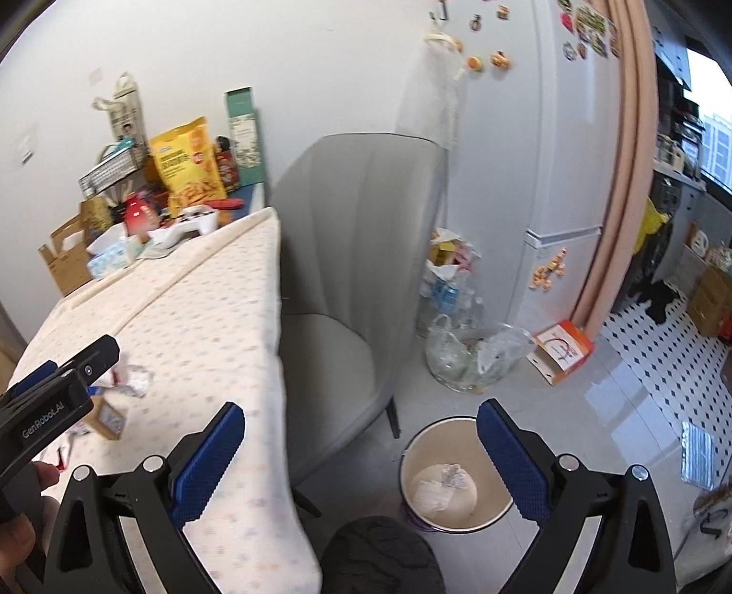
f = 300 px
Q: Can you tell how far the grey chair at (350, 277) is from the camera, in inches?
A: It's about 27.1 in away.
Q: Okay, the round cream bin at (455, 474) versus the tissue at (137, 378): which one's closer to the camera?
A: the tissue
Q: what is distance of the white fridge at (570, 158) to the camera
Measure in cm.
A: Looks like 64.1 cm.
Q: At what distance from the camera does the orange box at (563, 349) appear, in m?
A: Close to 1.009 m.
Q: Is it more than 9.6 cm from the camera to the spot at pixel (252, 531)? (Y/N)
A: Y
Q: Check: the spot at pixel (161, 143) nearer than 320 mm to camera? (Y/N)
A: N
